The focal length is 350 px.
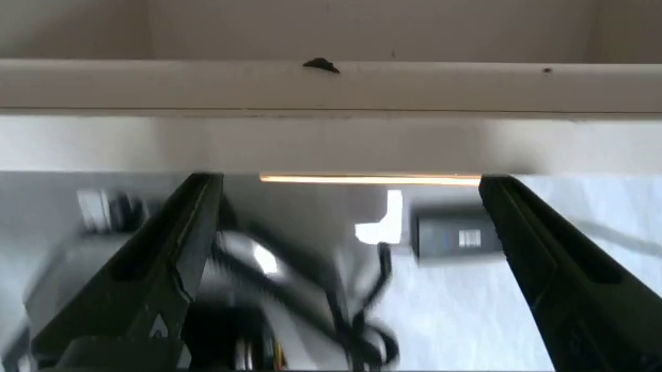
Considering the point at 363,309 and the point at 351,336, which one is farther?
the point at 363,309

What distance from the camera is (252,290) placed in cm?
48.8

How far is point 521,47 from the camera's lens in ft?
0.82

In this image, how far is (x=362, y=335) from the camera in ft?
1.84

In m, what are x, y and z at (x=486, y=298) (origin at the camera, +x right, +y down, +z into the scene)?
(0.345, 0.252, 0.780)

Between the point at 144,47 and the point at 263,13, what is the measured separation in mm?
87

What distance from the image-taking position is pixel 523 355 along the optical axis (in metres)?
0.84

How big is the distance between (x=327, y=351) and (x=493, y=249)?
398mm

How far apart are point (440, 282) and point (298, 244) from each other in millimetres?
323

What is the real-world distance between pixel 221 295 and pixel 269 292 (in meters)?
0.07

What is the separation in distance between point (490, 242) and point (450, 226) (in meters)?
0.09

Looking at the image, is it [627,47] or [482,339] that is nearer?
[627,47]

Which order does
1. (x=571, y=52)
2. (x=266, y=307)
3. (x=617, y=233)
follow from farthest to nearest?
(x=617, y=233) > (x=266, y=307) > (x=571, y=52)

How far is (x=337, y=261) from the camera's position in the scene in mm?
743

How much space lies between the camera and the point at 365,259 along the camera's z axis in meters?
0.74

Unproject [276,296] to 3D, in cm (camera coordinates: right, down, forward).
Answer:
(-7.9, 15.8, 49.8)

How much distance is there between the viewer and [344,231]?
0.71 m

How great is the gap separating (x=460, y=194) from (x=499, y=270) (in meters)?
0.21

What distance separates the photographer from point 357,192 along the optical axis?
0.67 metres

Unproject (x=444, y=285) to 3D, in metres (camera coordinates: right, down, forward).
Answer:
(0.249, 0.218, 0.769)

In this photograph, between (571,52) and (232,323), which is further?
(232,323)

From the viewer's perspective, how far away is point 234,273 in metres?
0.47

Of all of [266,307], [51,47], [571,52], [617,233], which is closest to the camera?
[51,47]
